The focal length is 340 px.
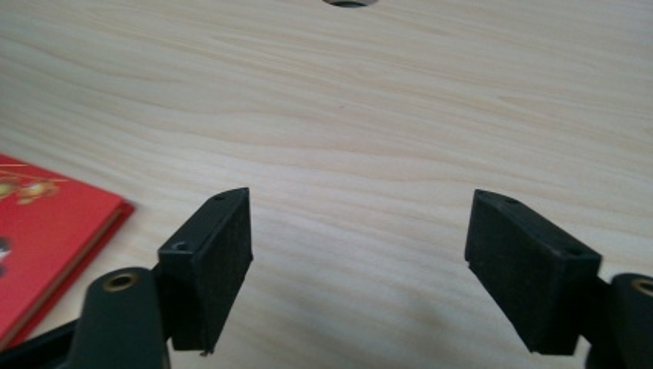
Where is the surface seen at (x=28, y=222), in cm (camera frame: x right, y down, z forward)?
(-10.7, 1.3, 12.0)

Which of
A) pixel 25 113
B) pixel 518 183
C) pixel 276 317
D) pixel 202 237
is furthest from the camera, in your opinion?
pixel 25 113

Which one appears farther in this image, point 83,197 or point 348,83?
point 348,83

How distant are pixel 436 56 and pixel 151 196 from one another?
178 mm

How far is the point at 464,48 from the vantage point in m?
0.211

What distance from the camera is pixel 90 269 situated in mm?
122

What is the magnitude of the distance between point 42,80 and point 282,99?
0.137 m

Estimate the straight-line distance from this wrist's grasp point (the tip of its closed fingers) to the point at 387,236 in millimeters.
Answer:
28

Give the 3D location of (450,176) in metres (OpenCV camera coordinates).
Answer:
(0.057, -0.004, 0.152)

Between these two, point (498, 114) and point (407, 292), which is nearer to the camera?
point (407, 292)

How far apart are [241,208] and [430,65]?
0.162 m

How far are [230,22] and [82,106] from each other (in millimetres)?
107

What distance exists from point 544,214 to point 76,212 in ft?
0.609

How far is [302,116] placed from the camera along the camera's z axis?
6.82 inches

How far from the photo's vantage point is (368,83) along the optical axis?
18.9 centimetres

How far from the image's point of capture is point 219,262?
74 mm

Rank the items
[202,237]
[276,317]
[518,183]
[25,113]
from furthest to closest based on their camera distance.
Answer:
[25,113]
[518,183]
[276,317]
[202,237]

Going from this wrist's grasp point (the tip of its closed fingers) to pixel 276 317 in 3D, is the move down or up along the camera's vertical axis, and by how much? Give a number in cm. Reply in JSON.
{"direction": "down", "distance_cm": 3.7}

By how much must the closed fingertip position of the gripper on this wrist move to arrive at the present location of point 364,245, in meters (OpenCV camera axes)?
(0.006, 0.015, 0.018)

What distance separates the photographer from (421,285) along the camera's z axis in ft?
0.397

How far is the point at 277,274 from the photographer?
123 mm

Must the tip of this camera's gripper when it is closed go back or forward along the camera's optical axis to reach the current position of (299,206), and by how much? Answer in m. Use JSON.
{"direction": "forward", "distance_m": 0.028}

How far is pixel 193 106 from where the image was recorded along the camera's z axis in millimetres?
176

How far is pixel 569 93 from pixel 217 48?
20.8cm

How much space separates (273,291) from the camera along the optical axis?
11.9 cm

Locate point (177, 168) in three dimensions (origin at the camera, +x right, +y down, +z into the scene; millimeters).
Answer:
(-67, -8, 151)

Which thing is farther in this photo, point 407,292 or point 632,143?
point 632,143
